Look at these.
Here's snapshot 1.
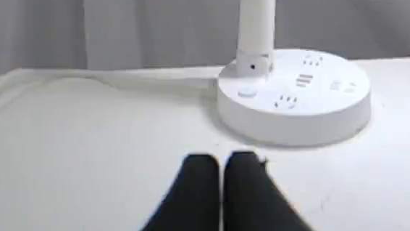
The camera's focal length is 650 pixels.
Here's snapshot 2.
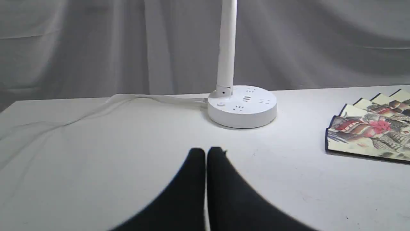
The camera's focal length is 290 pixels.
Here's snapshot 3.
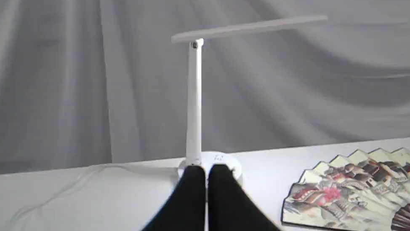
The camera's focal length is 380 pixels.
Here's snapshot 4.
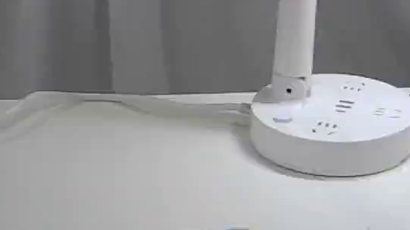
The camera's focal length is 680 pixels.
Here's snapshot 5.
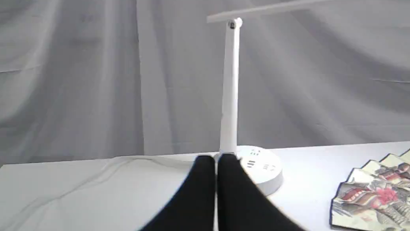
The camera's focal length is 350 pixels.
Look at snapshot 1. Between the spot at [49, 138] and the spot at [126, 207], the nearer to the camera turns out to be the spot at [126, 207].
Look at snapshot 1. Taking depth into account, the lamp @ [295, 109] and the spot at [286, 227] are 473 millimeters apart.
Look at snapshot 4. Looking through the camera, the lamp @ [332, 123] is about 562 millimeters away.
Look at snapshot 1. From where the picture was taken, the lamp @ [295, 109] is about 559 millimeters away.
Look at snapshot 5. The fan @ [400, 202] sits 630 millimeters from the camera.
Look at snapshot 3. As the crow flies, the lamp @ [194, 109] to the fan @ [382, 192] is 422 millimeters.
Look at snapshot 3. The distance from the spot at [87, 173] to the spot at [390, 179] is 677 millimeters.
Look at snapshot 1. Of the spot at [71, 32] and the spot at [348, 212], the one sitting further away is the spot at [71, 32].
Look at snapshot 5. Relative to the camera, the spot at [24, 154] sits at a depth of 1625 millimeters.
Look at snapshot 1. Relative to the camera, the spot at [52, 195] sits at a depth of 518 millimeters.
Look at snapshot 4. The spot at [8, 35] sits 1420 millimeters from the camera.
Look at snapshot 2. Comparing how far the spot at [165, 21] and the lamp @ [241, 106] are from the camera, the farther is the spot at [165, 21].
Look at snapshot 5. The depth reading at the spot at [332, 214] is 612 millimeters.
